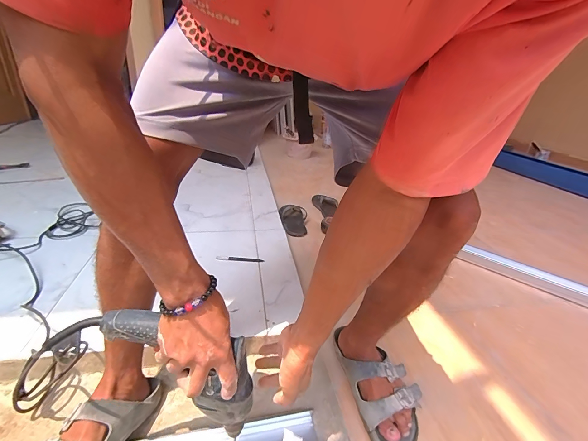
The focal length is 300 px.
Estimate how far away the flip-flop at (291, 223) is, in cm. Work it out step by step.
Edges: (292, 204), (292, 236)
Real size: about 13.3 cm
Size in pixels = 236 - 204 = 32 px
Distance from the camera = focal length * real size / size in pixels = 300 * 13.3 / 32 = 124.7 cm
